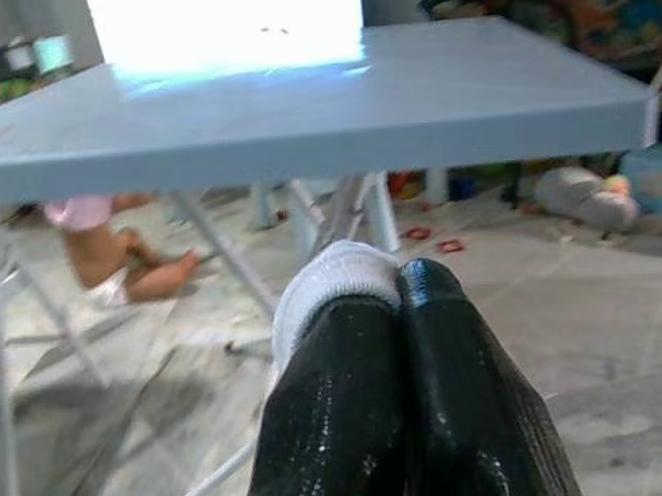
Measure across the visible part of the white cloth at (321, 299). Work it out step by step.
Actual size ≈ 2.3 cm
Opposite edges: (273, 326), (395, 259)
Size in pixels = √((395 - 273)² + (326 - 259)²) = 139 px
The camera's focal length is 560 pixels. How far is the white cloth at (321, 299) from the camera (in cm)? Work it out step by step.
Distance = focal length × actual size / size in pixels = 560 × 2.3 / 139 = 9.3 cm
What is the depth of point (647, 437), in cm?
103.0
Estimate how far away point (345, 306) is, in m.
0.08
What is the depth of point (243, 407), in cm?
122.1
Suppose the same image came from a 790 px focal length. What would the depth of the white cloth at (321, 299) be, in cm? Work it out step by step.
Distance = focal length × actual size / size in pixels = 790 × 2.3 / 139 = 13.1 cm
